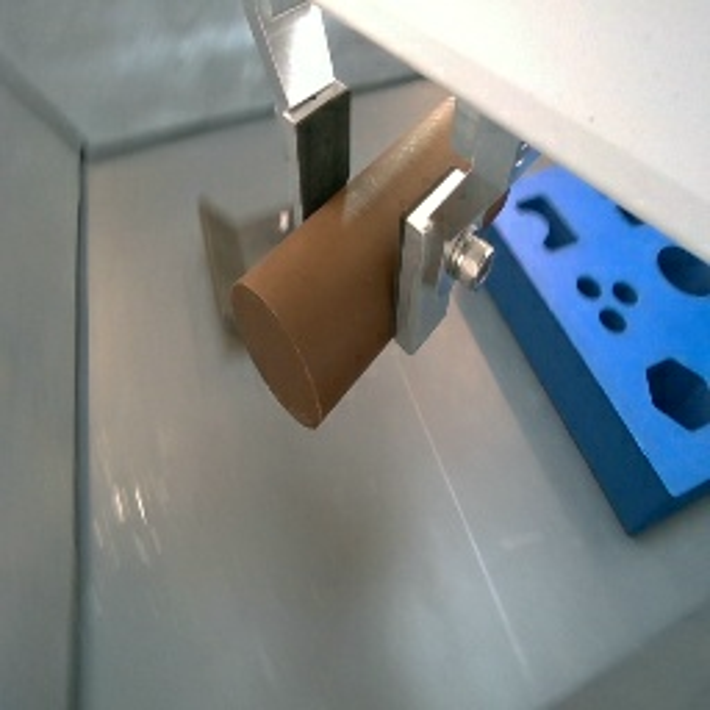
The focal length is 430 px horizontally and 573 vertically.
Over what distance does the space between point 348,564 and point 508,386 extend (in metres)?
0.167

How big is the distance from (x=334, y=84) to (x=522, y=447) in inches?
10.28

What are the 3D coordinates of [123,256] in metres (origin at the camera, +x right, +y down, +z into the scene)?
(-0.219, -0.072, 0.421)

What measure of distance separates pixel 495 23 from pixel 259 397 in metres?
0.303

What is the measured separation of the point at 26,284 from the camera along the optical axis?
35.5 centimetres

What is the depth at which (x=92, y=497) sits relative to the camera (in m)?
0.306

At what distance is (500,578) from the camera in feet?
0.916

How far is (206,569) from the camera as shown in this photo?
28.3cm

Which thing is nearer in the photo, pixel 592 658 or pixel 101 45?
pixel 592 658

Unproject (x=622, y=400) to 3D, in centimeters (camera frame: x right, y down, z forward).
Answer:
(18.1, 2.3, 28.2)

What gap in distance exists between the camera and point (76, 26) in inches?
18.83

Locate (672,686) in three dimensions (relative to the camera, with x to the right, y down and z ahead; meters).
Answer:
(0.173, 0.133, 0.229)

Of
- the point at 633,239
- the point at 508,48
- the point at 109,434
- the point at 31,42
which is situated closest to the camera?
the point at 508,48

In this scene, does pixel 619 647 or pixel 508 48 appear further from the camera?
pixel 619 647

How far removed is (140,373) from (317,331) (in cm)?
29.2

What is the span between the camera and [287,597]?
275 millimetres

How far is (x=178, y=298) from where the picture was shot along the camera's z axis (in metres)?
0.394

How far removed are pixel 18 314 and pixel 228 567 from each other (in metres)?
0.227

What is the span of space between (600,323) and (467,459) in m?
0.122

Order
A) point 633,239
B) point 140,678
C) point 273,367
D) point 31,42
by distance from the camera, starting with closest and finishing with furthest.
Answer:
point 273,367 → point 140,678 → point 633,239 → point 31,42

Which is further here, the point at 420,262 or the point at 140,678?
the point at 140,678

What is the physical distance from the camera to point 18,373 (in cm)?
31.2

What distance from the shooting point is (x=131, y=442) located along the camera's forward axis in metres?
0.327
